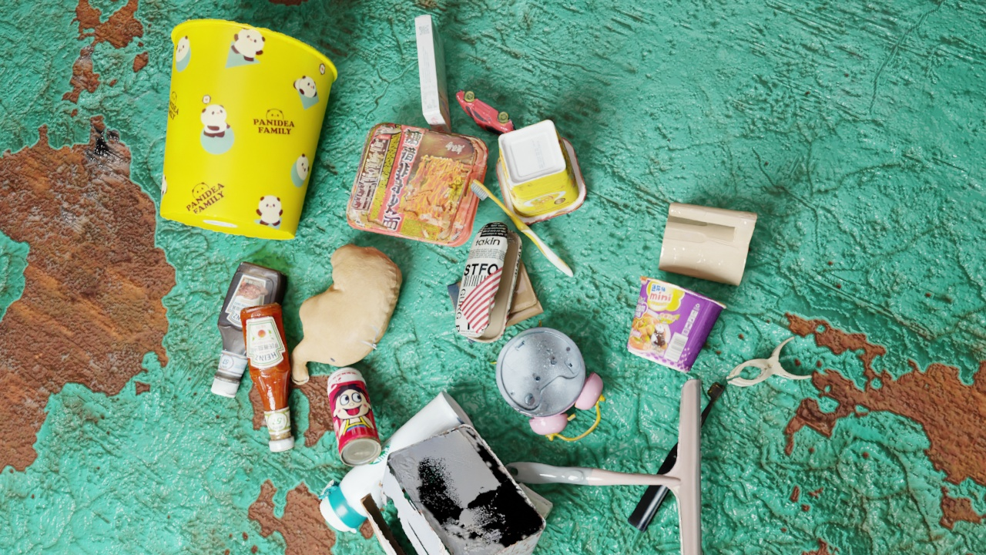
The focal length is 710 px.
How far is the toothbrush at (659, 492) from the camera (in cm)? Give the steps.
Opposite edges: (723, 384), (635, 527)
True size across the line of sight: about 21.4 cm
Apparent size = sqrt((723 - 635)^2 + (527 - 384)^2) = 168 px
Depth = focal length * true size / apparent size = 710 * 21.4 / 168 = 90.4 cm
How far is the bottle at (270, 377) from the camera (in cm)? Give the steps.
Opposite edges: (259, 305), (282, 451)
True size across the line of sight: about 20.7 cm
Apparent size = sqrt((282 - 259)^2 + (451 - 305)^2) = 148 px
Depth = focal length * true size / apparent size = 710 * 20.7 / 148 = 99.3 cm
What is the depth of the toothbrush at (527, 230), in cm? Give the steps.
Opposite edges: (471, 182), (573, 274)
True size across the line of sight: about 18.8 cm
Apparent size = sqrt((573 - 471)^2 + (274 - 182)^2) = 137 px
Depth = focal length * true size / apparent size = 710 * 18.8 / 137 = 97.4 cm
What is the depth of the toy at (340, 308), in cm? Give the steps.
Opposite edges: (381, 251), (298, 385)
True size across the line of sight: about 22.2 cm
Apparent size = sqrt((381 - 298)^2 + (385 - 251)^2) = 158 px
Depth = focal length * true size / apparent size = 710 * 22.2 / 158 = 99.8 cm
